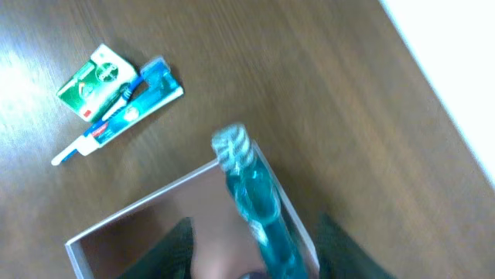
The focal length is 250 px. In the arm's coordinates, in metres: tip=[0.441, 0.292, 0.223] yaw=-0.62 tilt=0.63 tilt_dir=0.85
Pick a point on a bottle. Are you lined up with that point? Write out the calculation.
Bottle: pixel (250, 181)
Spot straight below the gripper: (231, 201)
Error right in the image ~ 0.013 m
Error up in the image ~ 0.022 m
Image right, in the arm's axes = (cos(yaw), sin(yaw)) = (cos(-0.62), sin(-0.62)) = (0.814, -0.581)
Image up, in the arm's axes = (-sin(yaw), cos(yaw)) = (0.581, 0.814)
Move = error right * image right + error up * image up = 0.013 * (0.814, -0.581) + 0.022 * (0.581, 0.814) = (0.023, 0.010) m
Target = tip + move = (0.441, 0.292) + (0.023, 0.010) = (0.464, 0.302) m
Distance to move = sqrt(0.023**2 + 0.010**2) = 0.025 m
Lined up (within 0.02 m)? 0.025 >= 0.02, so no
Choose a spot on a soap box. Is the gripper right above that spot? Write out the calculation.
Soap box: pixel (90, 92)
Spot straight below the gripper: (231, 201)
Error right in the image ~ -0.176 m
Error up in the image ~ 0.128 m
Image right, in the arm's axes = (cos(yaw), sin(yaw)) = (cos(-0.62), sin(-0.62)) = (0.814, -0.581)
Image up, in the arm's axes = (-sin(yaw), cos(yaw)) = (0.581, 0.814)
Move = error right * image right + error up * image up = -0.176 * (0.814, -0.581) + 0.128 * (0.581, 0.814) = (-0.069, 0.206) m
Target = tip + move = (0.441, 0.292) + (-0.069, 0.206) = (0.372, 0.498) m
Distance to move = sqrt((-0.069)**2 + 0.206**2) = 0.217 m
Lined up (within 0.02 m)? 0.217 >= 0.02, so no
